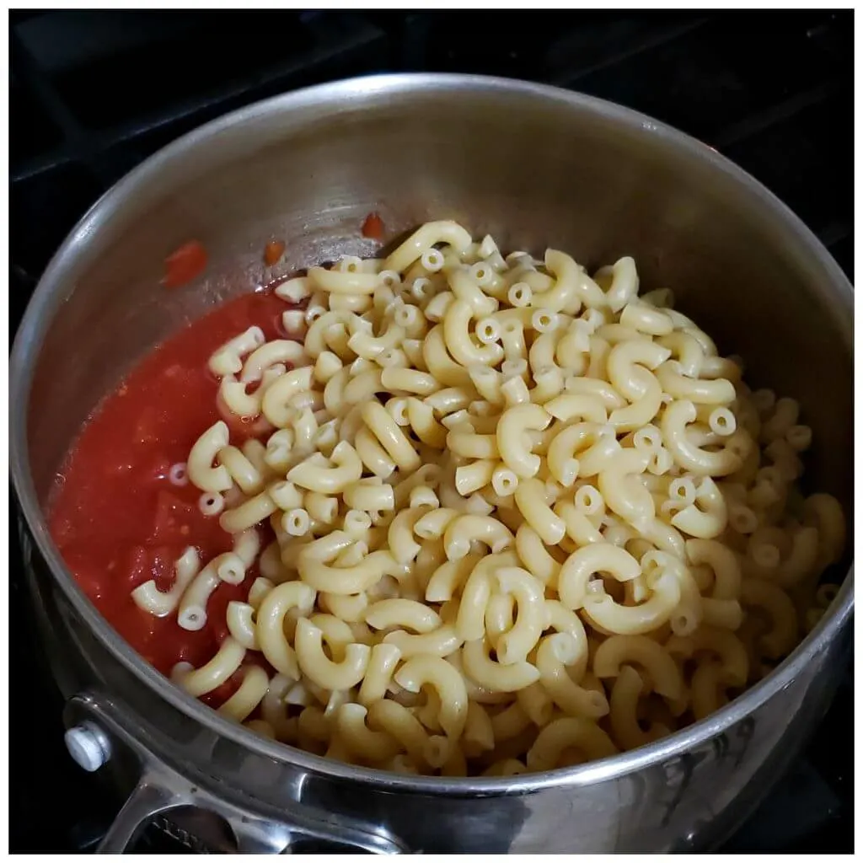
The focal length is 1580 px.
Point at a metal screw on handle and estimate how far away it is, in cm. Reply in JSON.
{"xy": [88, 746], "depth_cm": 33.8}
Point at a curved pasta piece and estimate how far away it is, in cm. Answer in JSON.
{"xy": [636, 613], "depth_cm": 37.7}
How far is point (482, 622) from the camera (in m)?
0.37
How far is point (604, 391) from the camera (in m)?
0.40
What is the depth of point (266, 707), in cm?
38.2
